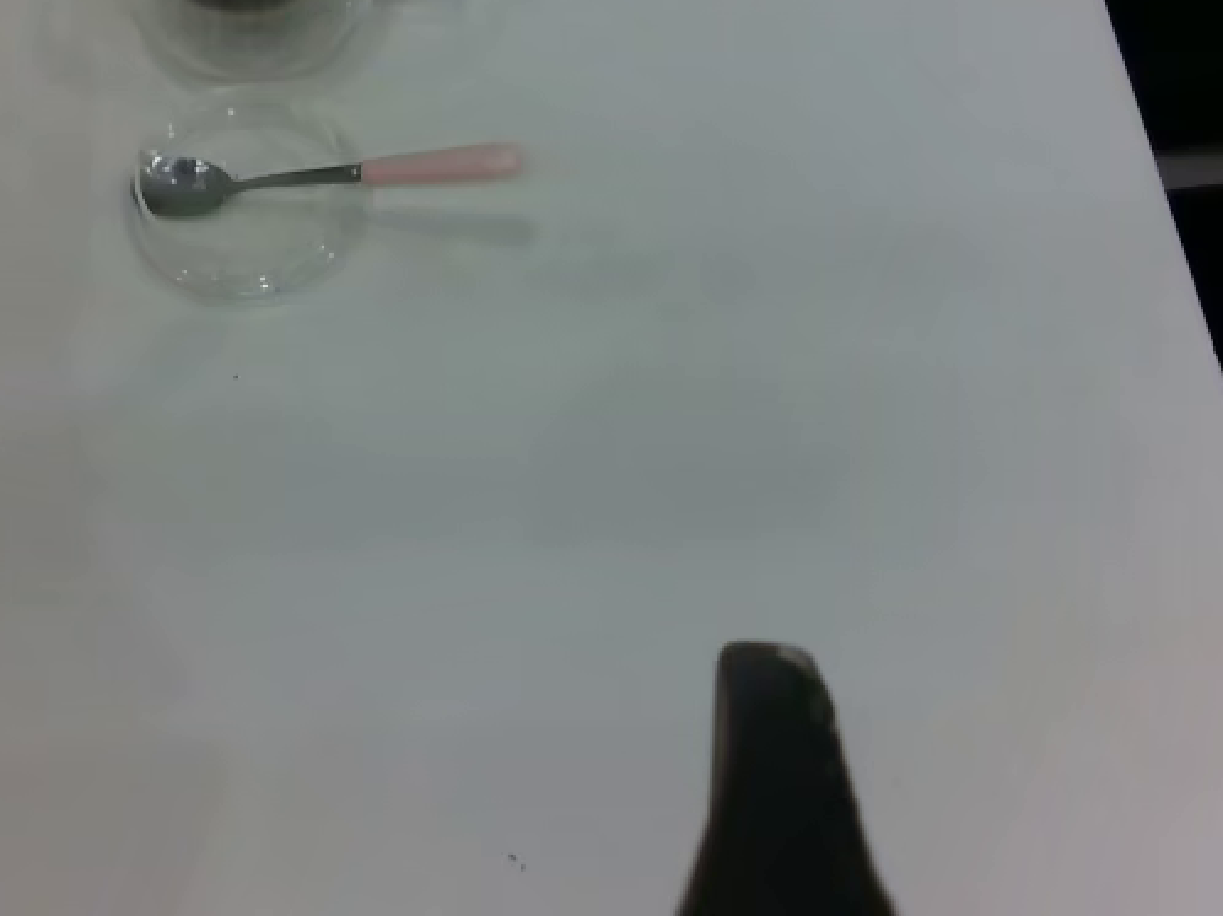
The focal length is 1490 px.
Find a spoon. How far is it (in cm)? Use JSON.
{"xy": [173, 185], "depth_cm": 55.2}
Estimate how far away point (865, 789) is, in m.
0.450
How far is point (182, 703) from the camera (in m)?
0.462
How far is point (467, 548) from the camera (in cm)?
48.5
